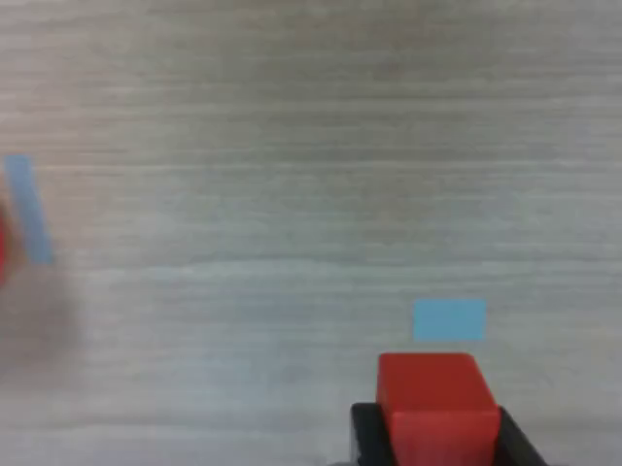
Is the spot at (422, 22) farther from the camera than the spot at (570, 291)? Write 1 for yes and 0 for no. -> 0
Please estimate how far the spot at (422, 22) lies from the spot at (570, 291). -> 11.6 cm.
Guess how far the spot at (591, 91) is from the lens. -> 19.4 cm.
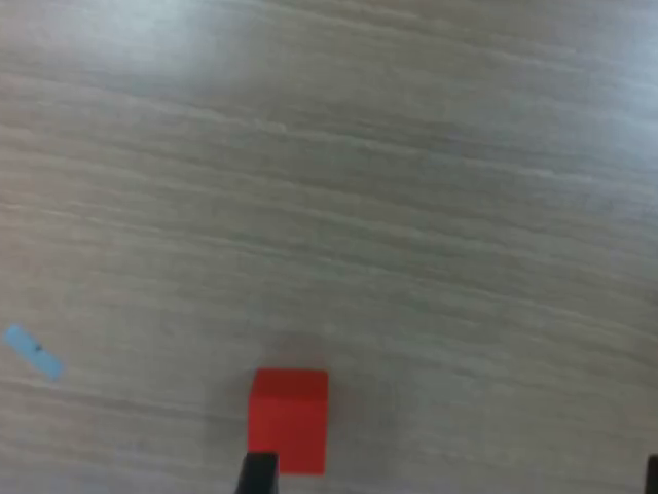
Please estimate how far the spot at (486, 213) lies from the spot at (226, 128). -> 9.1 cm.
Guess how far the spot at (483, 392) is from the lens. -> 22.3 cm.
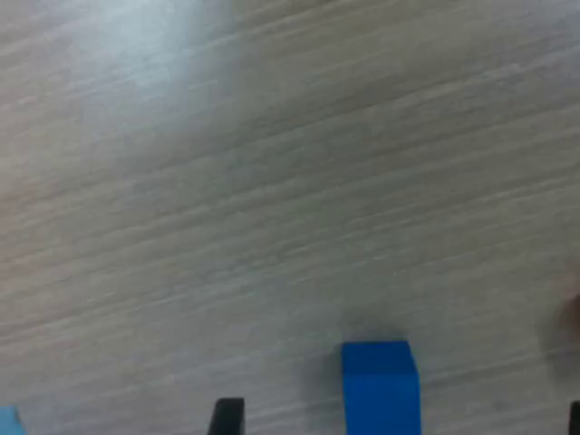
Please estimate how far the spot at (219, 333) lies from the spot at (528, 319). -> 11.4 cm.
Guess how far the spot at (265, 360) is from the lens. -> 21.3 cm.
